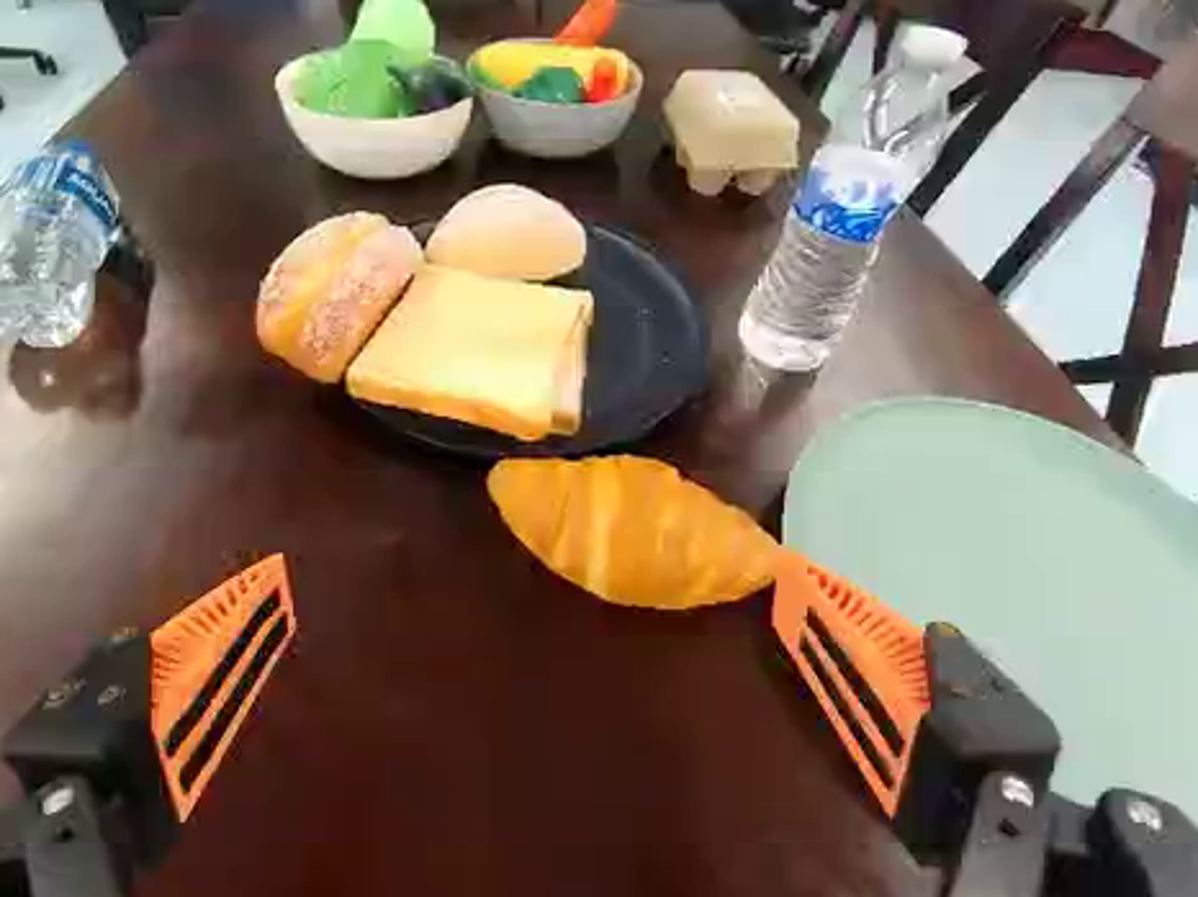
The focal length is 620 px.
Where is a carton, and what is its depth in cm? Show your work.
Pixel: (733, 129)
Endpoints: (672, 133), (798, 133)
Size in pixels = 798 - 672 = 126 px
True size ~ 10.8 cm
Depth = focal length * true size / size in pixels = 620 * 10.8 / 126 = 53.1 cm
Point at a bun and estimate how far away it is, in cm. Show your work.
Pixel: (505, 235)
Endpoints: (438, 224), (584, 240)
Size in pixels = sqrt((584 - 438)**2 + (240 - 224)**2) = 147 px
True size ~ 9.9 cm
Depth = focal length * true size / size in pixels = 620 * 9.9 / 147 = 41.8 cm
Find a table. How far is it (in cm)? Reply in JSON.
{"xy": [461, 828], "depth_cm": 22.2}
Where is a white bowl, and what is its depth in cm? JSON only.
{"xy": [368, 147], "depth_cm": 48.5}
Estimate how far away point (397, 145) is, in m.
0.490
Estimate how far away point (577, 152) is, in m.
0.562
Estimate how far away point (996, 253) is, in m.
1.945
